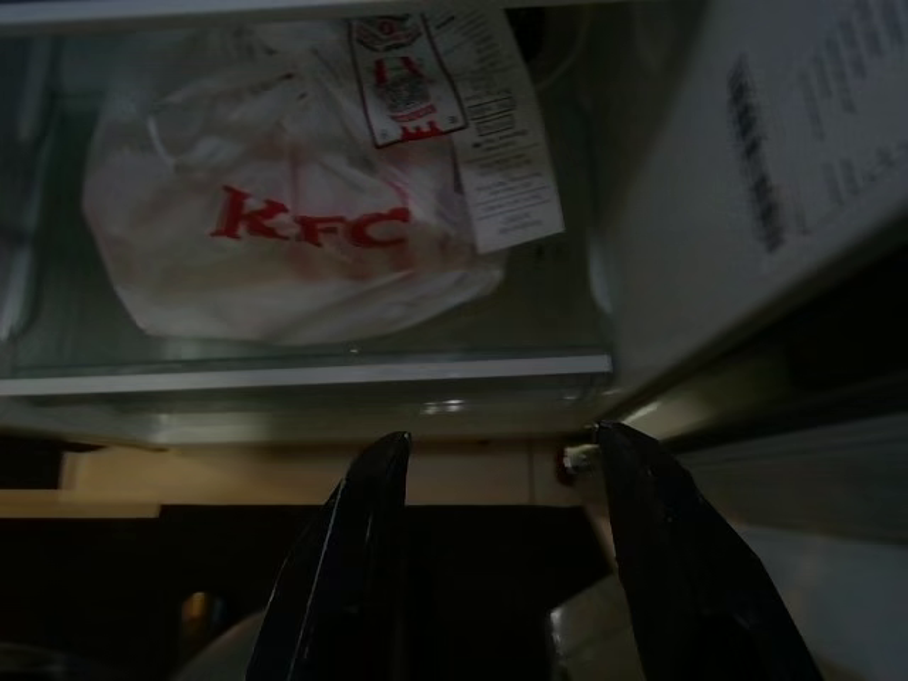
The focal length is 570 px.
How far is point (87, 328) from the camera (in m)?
0.38
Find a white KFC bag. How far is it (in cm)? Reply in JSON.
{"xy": [250, 216], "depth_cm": 28.2}
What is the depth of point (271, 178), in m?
0.28
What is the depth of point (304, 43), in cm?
29.0
